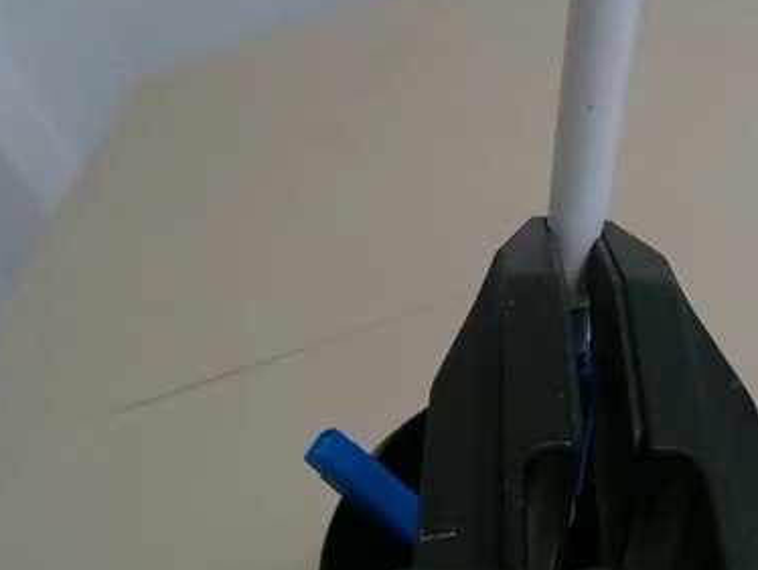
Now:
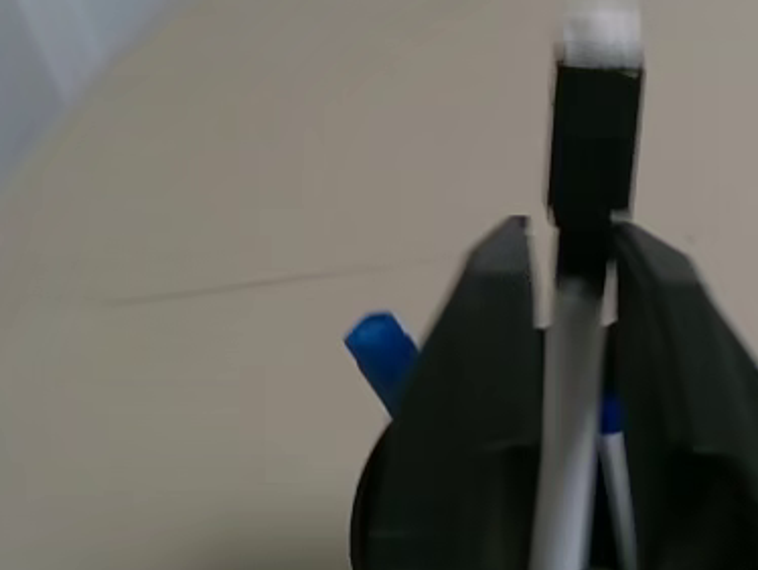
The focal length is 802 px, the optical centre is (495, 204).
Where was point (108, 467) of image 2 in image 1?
[129, 568]
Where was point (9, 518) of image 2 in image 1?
out of view
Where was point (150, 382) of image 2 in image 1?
[156, 481]
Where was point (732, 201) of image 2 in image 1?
[658, 205]
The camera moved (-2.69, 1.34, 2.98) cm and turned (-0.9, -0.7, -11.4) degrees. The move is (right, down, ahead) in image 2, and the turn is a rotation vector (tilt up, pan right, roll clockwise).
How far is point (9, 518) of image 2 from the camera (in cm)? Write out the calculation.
Match in image 1: out of view, so can't triangulate
Estimated depth ~ 30.4 cm
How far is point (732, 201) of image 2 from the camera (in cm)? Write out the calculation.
Match in image 1: (658, 205)
Lens distortion: small
Without the rotation = (658, 205) rotated by (0.9, 0.7, 11.4) degrees = (666, 226)
Parallax in x = 666 - 732 = -66 px
Pixels from centre = 666 - 495 = 171 px
Depth = (focal length * move right - pixels from centre * move ahead) / parallax = (802 * (-2.69) - 171 * 2.98) / (-66) = (-2157.38 - 509.58) / (-66) = -2666.96 / (-66) = 40.4 cm
